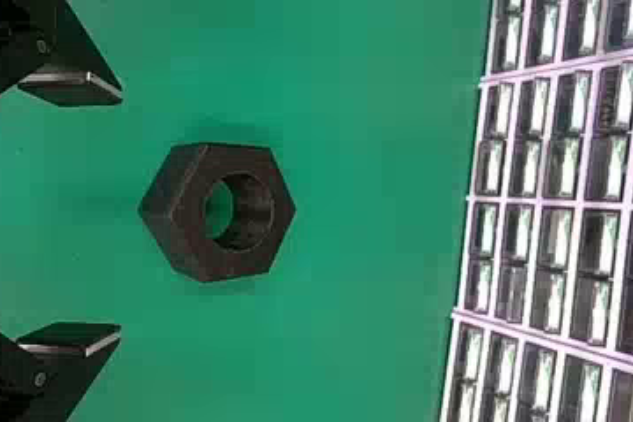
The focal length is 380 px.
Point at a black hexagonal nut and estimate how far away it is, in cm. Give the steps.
Position in the image: (236, 255)
Opposite edges: (145, 222), (291, 198)
Span in pixels = sqrt((291 - 145)**2 + (222 - 198)**2) = 148 px
Actual span ~ 9.7 cm
Distance from the camera = focal length * actual span / span in pixels = 380 * 9.7 / 148 = 24.9 cm
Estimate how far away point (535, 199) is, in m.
0.474
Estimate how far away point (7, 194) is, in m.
0.209
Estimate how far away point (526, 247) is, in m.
0.476
